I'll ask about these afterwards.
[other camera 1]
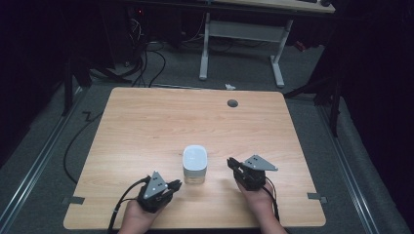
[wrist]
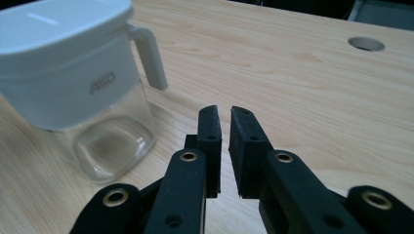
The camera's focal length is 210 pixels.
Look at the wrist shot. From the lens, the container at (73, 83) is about 128 millimetres away.
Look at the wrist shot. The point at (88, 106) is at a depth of 142 millimetres.
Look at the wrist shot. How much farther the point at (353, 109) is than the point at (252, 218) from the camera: 75 millimetres.
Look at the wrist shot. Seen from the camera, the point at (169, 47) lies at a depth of 340 millimetres.
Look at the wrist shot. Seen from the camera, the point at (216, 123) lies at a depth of 91 millimetres.
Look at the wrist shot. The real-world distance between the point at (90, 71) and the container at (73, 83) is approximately 12 millimetres.
